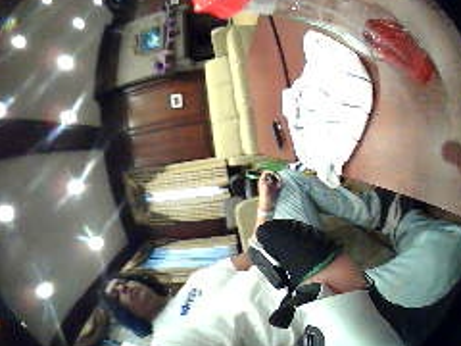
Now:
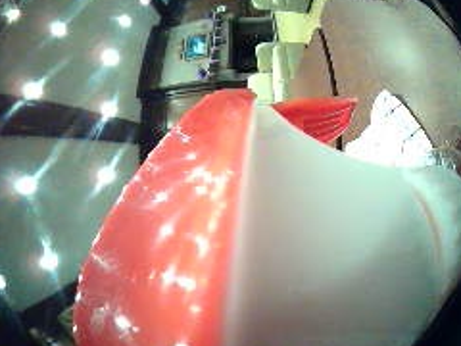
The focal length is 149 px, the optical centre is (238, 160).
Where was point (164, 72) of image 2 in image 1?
[119, 70]
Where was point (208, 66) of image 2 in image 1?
[164, 58]
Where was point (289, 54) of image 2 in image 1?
[242, 36]
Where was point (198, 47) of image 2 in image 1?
[153, 40]
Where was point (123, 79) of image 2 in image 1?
[80, 84]
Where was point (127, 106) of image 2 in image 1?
[86, 111]
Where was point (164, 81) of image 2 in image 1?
[120, 79]
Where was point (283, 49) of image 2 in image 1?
[237, 31]
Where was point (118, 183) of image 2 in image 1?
[89, 192]
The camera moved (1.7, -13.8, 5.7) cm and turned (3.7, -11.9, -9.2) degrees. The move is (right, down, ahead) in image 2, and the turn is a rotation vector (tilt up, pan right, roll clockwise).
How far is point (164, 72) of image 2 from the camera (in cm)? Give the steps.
Same point in image 1: (119, 70)
Lens distortion: too large to triangulate
Estimated depth ≈ 372.9 cm
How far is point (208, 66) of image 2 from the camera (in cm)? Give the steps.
Same point in image 1: (164, 58)
Lens distortion: too large to triangulate
Estimated depth ≈ 352.7 cm
